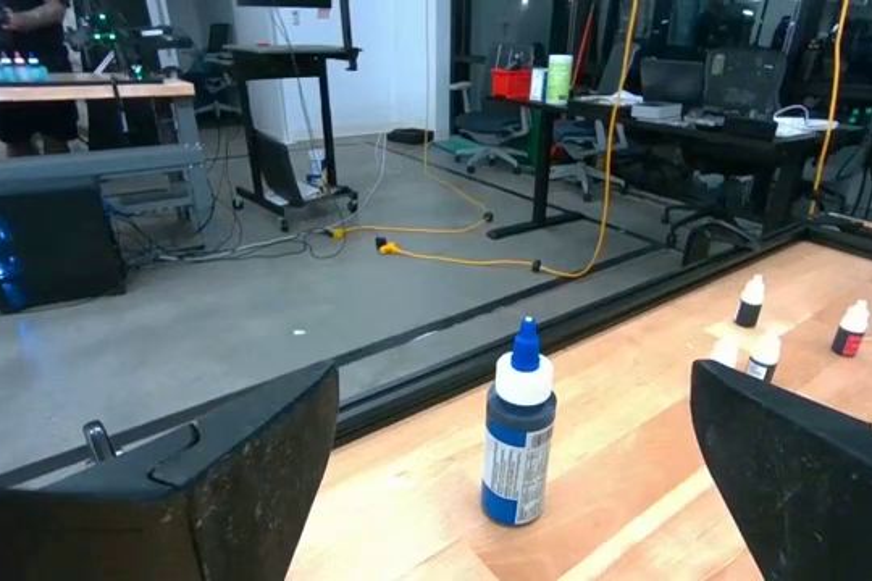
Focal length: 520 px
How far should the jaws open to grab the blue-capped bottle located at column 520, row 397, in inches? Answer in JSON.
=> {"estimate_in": 1.3}
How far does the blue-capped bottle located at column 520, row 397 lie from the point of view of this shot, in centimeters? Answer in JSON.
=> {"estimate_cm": 24.4}
